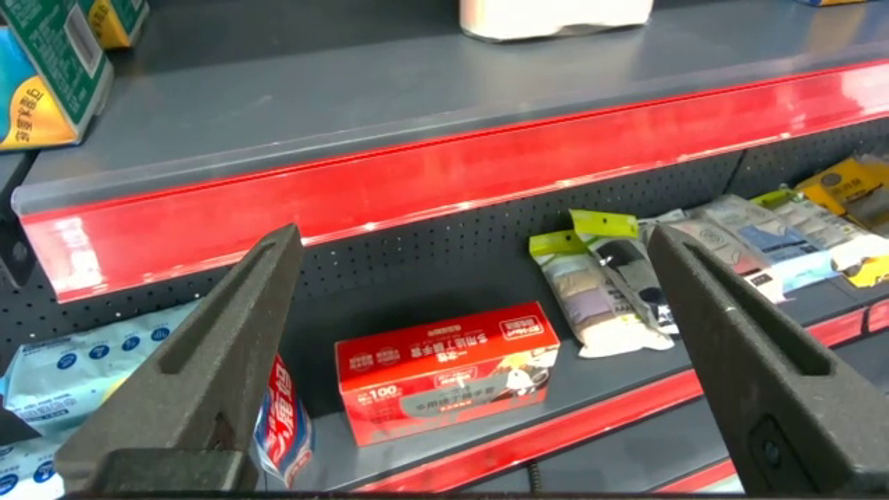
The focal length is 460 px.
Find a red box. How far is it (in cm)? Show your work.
Location: (445, 368)
Edge pixels: (339, 396), (559, 347)
Apparent size = sqrt((559 - 339)^2 + (396 - 347)^2) = 225 px
Real size: about 23.9 cm
Depth = focal length * real size / apparent size = 460 * 23.9 / 225 = 48.9 cm
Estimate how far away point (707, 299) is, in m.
0.10
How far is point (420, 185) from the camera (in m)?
0.23
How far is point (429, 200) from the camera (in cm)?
24.0
